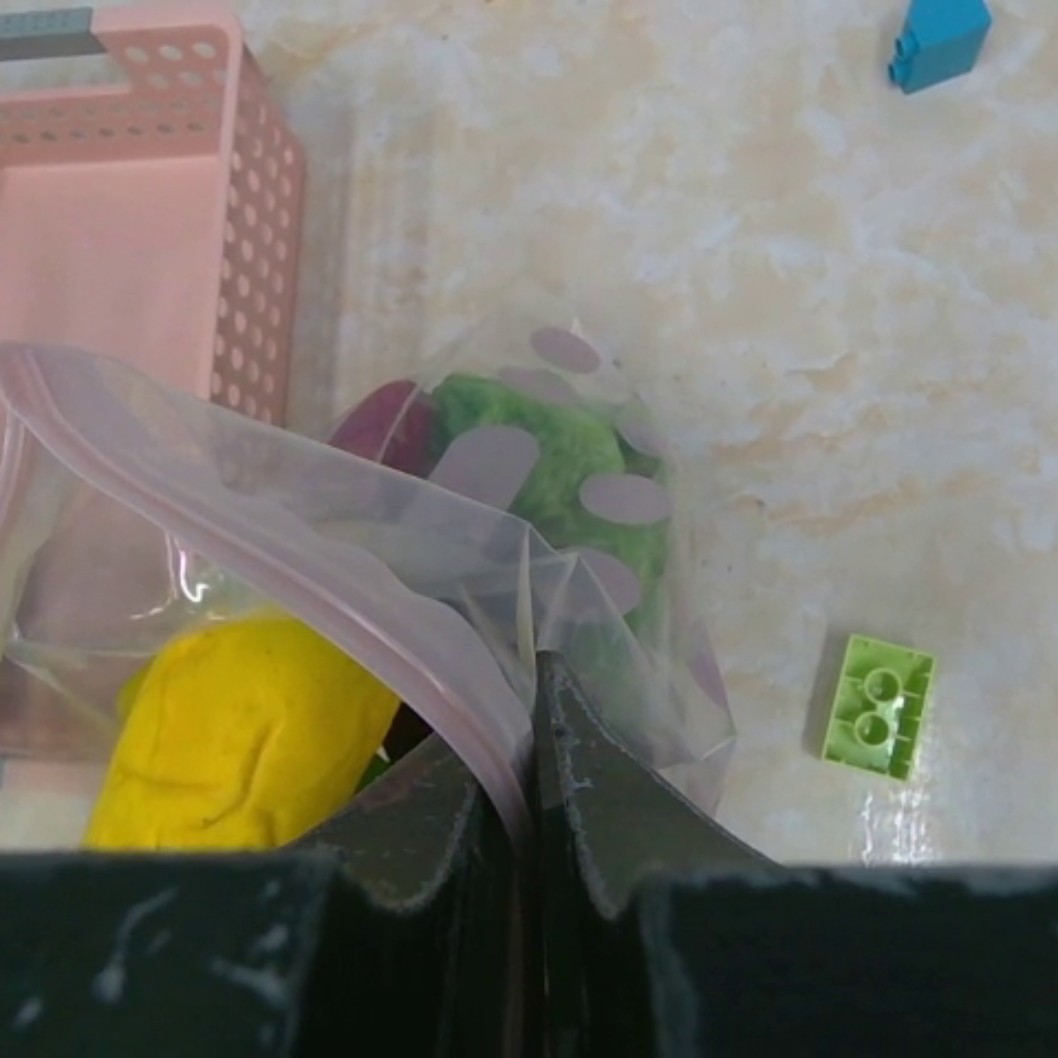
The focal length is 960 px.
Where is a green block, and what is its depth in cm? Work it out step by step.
Position in the image: (884, 682)
Edges: (864, 768), (894, 643)
Size in the image = √((894 − 864)² + (768 − 643)²) = 129 px
Physical size ≈ 4.7 cm
Distance = focal length × physical size / size in the image = 960 × 4.7 / 129 = 35.0 cm
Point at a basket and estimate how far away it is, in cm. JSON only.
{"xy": [60, 214], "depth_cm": 45.3}
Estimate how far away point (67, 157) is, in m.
0.450
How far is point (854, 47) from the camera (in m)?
0.407
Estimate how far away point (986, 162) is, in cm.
39.0
